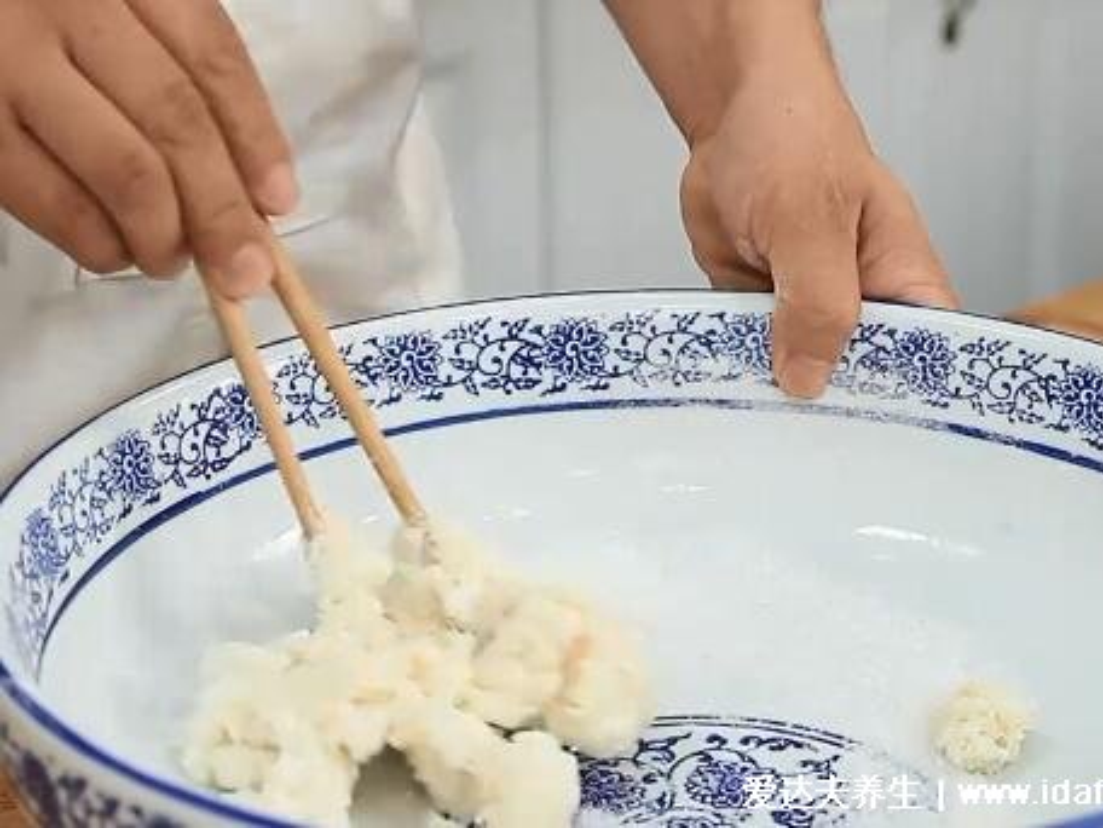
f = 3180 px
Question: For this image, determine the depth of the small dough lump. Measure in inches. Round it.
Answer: ~42 inches.

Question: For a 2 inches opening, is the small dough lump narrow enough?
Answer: Yep.

